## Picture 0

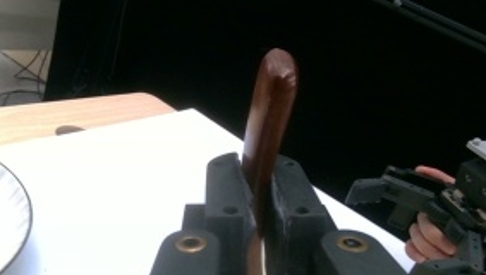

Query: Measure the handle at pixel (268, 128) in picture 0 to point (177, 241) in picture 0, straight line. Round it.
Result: Around 3 cm, point to point.
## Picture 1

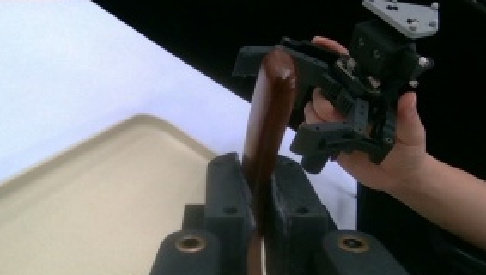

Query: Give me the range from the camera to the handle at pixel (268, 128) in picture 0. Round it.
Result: That's 9 cm.
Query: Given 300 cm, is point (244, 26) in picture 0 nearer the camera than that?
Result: yes
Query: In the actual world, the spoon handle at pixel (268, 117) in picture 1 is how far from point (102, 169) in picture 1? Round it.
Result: Approximately 23 cm.
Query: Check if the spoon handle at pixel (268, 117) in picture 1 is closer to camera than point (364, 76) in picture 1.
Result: yes
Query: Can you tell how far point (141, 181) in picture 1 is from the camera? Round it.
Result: Looks like 30 cm.
